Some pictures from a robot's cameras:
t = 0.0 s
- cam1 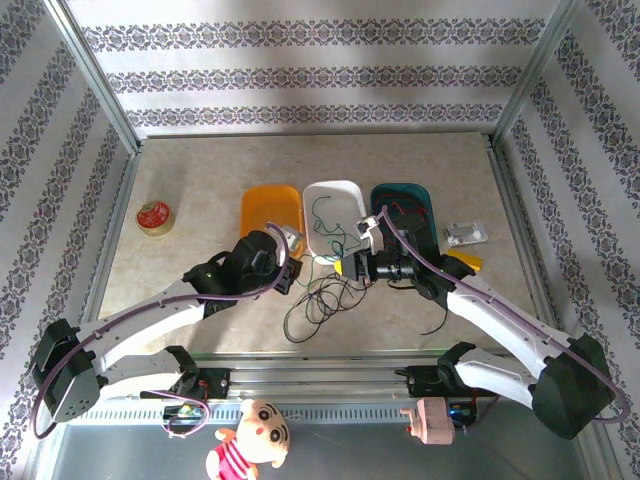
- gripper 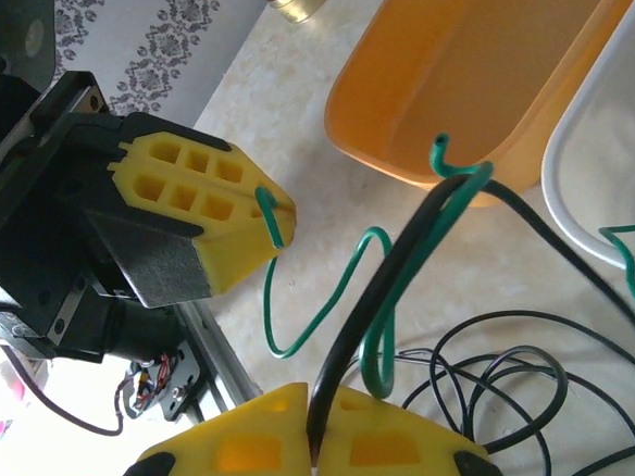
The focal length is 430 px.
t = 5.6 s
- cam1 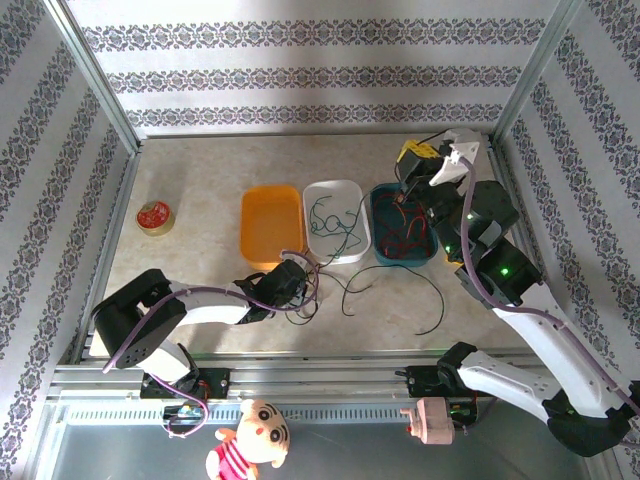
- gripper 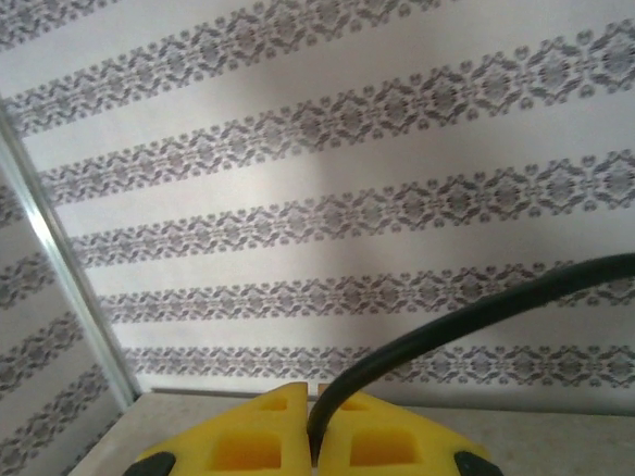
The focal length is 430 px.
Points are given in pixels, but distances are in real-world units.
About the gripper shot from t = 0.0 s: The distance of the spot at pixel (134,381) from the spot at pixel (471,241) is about 16.3 inches.
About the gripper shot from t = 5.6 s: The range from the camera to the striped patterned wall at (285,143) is 24.3 inches.
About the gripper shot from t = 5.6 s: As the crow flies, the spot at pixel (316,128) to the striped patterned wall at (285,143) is 2.1 inches.
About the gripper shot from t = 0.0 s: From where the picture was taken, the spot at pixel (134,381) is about 19.4 inches away.
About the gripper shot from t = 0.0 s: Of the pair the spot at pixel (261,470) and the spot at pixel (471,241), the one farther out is the spot at pixel (471,241).
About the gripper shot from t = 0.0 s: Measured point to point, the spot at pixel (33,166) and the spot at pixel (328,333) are 9.5 inches apart.
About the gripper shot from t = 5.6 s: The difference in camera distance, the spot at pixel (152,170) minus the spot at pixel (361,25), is 7.1 inches.
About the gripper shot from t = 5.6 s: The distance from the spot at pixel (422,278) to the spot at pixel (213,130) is 15.1 inches.
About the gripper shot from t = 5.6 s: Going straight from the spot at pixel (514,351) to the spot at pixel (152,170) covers 25.0 inches.
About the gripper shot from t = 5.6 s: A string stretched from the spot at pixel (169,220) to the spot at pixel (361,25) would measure 17.4 inches.
